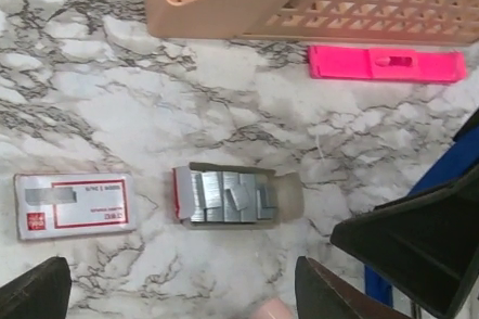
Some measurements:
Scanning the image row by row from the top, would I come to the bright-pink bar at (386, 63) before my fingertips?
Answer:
Yes.
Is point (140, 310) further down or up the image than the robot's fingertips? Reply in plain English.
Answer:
Point (140, 310) is further down in the image.
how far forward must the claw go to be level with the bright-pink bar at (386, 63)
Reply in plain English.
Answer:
Around 25.3 centimeters forward.
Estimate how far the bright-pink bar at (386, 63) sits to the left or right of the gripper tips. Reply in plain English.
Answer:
15.8 centimeters right.
